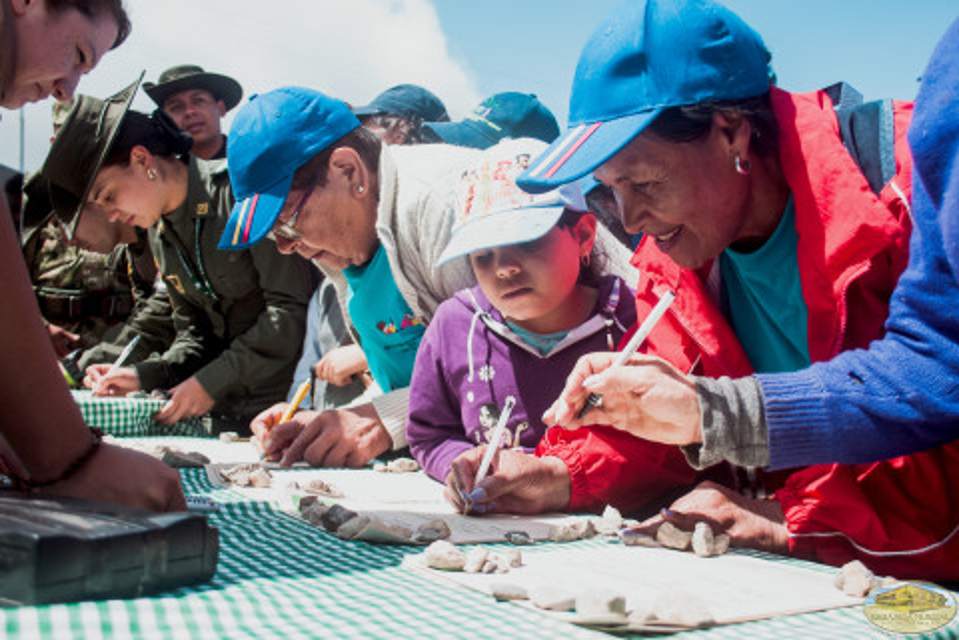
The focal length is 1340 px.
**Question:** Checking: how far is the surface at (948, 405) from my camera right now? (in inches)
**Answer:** Around 43.2 in.

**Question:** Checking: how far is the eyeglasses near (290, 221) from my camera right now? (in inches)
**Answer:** Around 75.5 in.

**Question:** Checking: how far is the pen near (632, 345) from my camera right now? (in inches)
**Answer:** Around 49.3 in.

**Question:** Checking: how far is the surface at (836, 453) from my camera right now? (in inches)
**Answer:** Around 44.5 in.

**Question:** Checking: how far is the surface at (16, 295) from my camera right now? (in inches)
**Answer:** Around 41.9 in.

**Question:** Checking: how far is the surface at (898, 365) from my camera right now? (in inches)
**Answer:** Around 43.4 in.

